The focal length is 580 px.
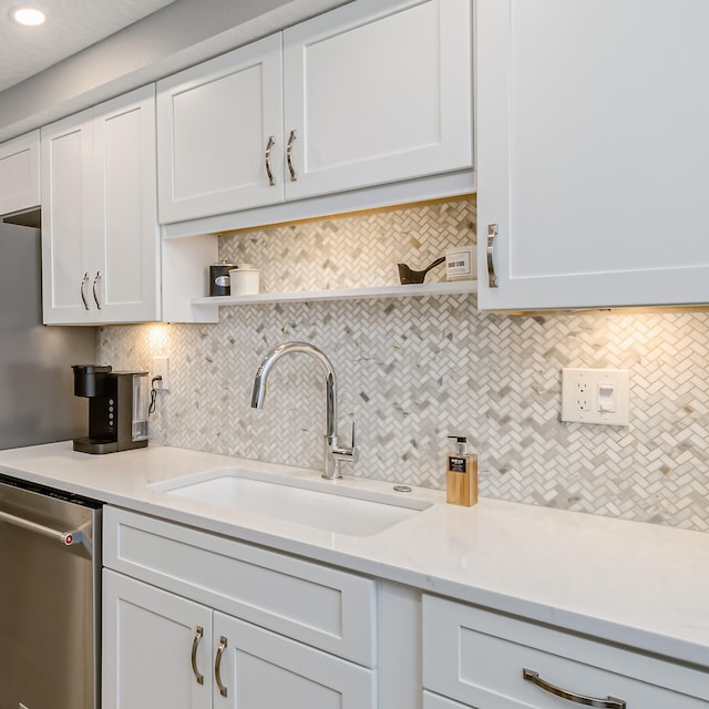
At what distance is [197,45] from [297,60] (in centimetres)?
37

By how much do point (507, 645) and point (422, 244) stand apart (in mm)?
1094

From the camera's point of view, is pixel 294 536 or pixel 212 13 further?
pixel 212 13

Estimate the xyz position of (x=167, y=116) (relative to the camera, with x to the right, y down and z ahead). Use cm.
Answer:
(-63, -80, 195)

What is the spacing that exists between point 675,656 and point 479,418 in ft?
2.71

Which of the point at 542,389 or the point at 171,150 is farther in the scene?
the point at 171,150

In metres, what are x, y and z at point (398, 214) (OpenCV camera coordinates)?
(0.13, -0.42, 1.75)

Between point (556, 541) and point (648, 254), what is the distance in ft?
2.00

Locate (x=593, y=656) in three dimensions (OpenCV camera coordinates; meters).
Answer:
(0.36, 0.46, 0.88)

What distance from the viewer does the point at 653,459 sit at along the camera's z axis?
1.34 metres

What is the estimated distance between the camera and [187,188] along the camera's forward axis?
6.23 ft

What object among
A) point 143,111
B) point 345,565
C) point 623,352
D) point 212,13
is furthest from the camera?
point 143,111

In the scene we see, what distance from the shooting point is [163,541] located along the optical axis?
1502mm

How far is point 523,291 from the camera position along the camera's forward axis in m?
1.21

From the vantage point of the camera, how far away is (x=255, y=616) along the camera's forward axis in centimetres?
129

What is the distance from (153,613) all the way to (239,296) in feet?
3.29

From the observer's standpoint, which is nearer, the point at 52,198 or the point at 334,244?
the point at 334,244

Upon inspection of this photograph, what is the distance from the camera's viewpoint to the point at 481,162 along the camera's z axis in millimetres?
1267

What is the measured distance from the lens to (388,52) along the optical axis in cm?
144

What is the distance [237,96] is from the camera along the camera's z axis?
5.75ft

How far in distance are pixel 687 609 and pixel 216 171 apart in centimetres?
164

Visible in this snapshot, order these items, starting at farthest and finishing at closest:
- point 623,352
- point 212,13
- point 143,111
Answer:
point 143,111, point 212,13, point 623,352

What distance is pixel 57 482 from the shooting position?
5.91 ft
